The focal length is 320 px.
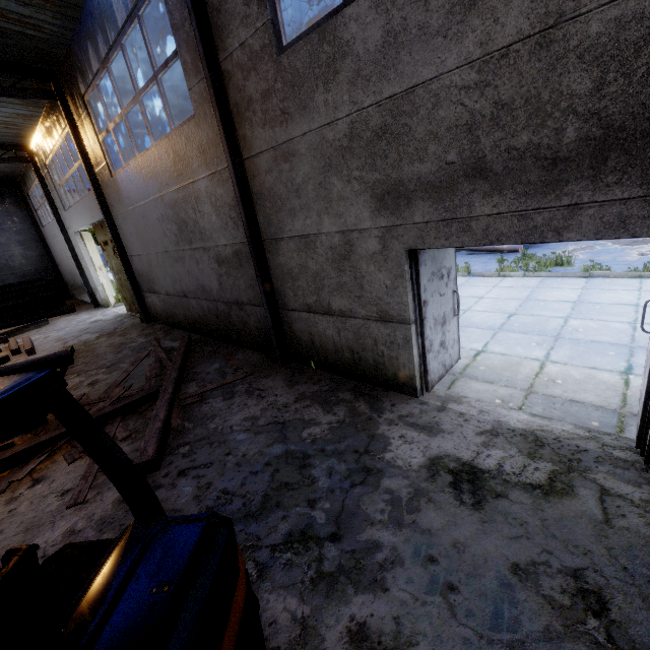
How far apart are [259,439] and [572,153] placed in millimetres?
4661

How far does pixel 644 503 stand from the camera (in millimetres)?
2824

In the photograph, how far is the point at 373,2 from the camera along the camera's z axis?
3287 mm

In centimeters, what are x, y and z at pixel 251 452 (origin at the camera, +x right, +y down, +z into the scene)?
(-99, 171, 437)

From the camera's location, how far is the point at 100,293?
16.6m

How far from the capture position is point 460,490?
10.7ft

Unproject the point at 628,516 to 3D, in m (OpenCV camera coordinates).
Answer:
(2.56, 1.62, 2.75)

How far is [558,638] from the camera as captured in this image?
2.12m

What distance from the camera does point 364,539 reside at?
2.97m

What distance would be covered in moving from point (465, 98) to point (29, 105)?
15207 millimetres

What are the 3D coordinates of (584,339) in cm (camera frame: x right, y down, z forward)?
(456, 26, 571)

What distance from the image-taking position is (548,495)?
305 cm

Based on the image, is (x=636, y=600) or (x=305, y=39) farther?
(x=305, y=39)

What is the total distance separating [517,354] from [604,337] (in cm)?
156

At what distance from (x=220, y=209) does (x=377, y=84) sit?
13.0 ft

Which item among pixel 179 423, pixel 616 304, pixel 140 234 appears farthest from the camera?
pixel 140 234

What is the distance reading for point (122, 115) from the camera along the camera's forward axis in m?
7.95

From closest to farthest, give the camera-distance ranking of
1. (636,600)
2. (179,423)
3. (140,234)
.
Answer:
(636,600)
(179,423)
(140,234)

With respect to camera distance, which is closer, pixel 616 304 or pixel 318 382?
pixel 318 382

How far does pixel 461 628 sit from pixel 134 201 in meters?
11.0

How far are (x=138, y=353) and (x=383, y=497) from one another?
820 cm

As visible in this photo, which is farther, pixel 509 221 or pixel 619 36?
pixel 509 221

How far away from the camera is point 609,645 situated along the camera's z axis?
2049 mm
